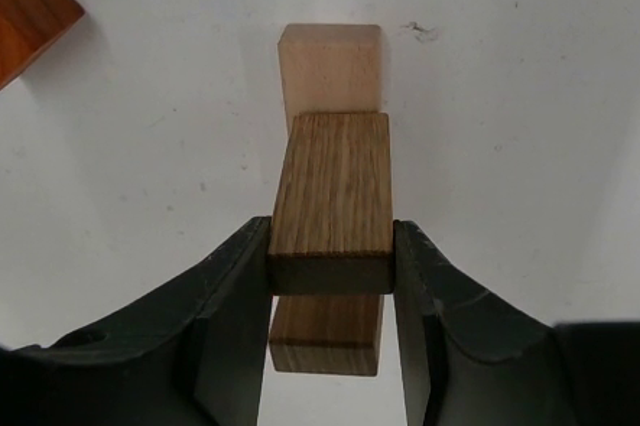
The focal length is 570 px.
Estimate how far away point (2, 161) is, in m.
0.224
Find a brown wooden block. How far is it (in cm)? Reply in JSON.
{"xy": [331, 240], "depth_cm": 13.1}
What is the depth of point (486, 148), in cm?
19.5
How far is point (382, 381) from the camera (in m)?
0.286
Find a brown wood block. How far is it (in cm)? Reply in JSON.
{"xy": [0, 9], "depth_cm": 15.4}
